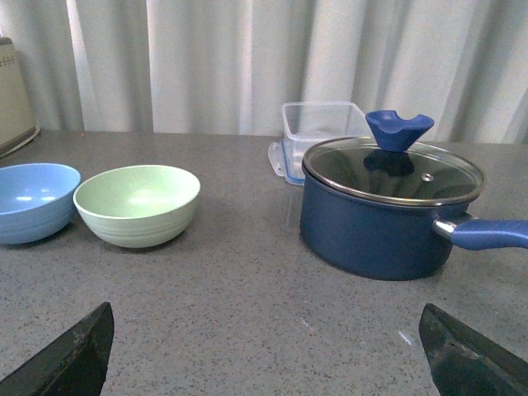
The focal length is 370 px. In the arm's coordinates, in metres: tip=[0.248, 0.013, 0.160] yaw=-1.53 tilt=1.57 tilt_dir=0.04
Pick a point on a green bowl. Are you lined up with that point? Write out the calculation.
Green bowl: pixel (136, 206)
Spot straight below the gripper: below the picture
Gap right in the picture: about -0.126 m
Gap up in the picture: about 0.335 m
Picture right, in the arm's axes = (cos(yaw), sin(yaw)) = (cos(-1.53), sin(-1.53)) = (0.041, -0.999)
Picture up, in the arm's axes = (-sin(yaw), cos(yaw)) = (0.999, 0.041)
Move = gap right * picture right + gap up * picture up = -0.126 * (0.041, -0.999) + 0.335 * (0.999, 0.041) = (0.329, 0.140) m
New position = tip + move = (0.248, 0.013) + (0.329, 0.140) = (0.577, 0.153) m
Length of the move = sqrt(0.329^2 + 0.140^2) = 0.358 m
Lined up (within 0.02 m)? 0.358 >= 0.02, so no
